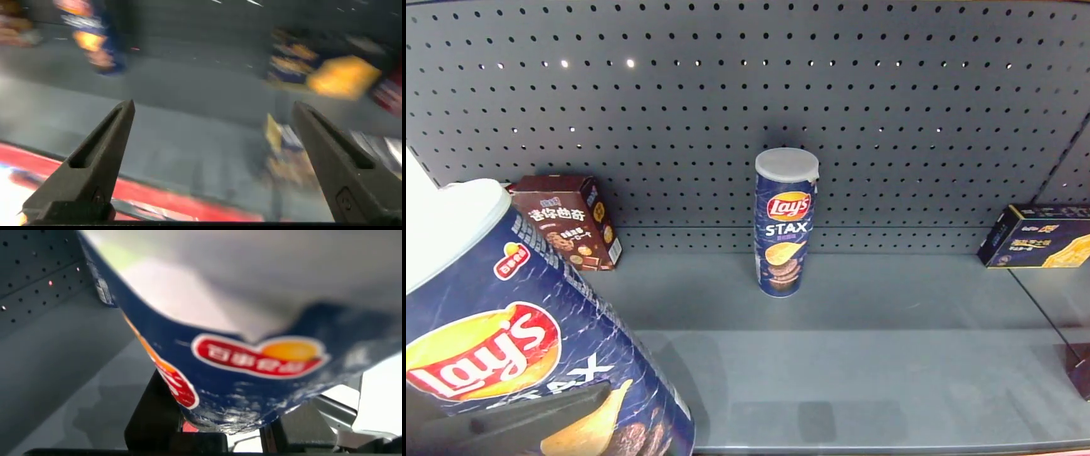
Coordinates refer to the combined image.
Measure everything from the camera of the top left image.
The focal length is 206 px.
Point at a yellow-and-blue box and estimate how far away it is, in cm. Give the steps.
Pixel: (333, 72)
Edge pixels: (325, 95), (335, 32)
Size in pixels = √((335 - 325)² + (95 - 32)²) = 64 px
Actual size ≈ 11.4 cm
Distance from the camera = focal length × actual size / size in pixels = 206 × 11.4 / 64 = 36.7 cm
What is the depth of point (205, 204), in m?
0.29
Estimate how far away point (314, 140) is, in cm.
9.9
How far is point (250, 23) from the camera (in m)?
0.40
